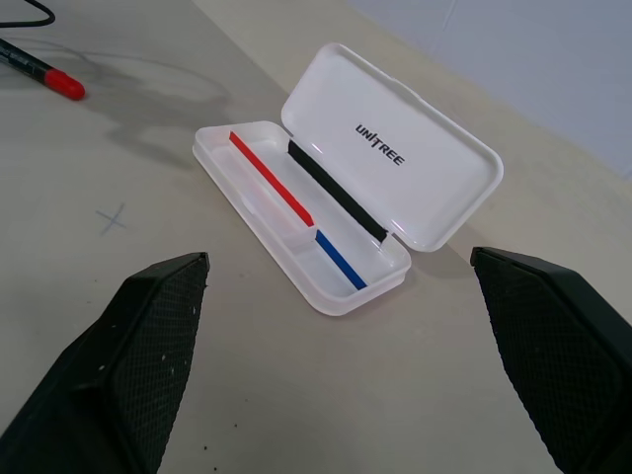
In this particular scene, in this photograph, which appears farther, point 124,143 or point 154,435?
point 124,143

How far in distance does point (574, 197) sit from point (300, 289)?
37.8cm

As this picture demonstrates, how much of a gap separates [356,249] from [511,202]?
21.1 centimetres

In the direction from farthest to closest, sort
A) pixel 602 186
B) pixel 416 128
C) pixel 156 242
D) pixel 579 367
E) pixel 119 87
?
pixel 602 186 → pixel 119 87 → pixel 416 128 → pixel 156 242 → pixel 579 367

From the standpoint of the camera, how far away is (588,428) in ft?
0.20

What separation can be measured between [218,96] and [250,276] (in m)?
0.24

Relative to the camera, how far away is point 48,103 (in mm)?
315

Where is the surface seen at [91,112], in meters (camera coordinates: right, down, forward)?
(-0.183, -0.104, 0.321)

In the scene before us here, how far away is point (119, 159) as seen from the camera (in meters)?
0.29

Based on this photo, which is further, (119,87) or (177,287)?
(119,87)

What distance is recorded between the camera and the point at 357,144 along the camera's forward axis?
0.32 metres

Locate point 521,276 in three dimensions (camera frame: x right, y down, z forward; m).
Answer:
(0.043, 0.008, 0.079)

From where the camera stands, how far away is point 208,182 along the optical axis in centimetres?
30.0

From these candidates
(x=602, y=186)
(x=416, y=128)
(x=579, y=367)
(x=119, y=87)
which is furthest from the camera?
(x=602, y=186)

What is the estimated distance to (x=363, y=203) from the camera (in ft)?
1.02

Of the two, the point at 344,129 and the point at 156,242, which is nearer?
the point at 156,242

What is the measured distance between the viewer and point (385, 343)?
23.3cm

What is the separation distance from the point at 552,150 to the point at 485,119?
9.9 centimetres

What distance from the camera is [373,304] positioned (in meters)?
0.25

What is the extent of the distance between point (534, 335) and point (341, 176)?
26.0 cm

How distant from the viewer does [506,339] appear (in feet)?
0.28

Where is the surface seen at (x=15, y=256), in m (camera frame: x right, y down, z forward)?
(-0.161, 0.011, 0.209)

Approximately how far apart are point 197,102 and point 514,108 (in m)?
0.47
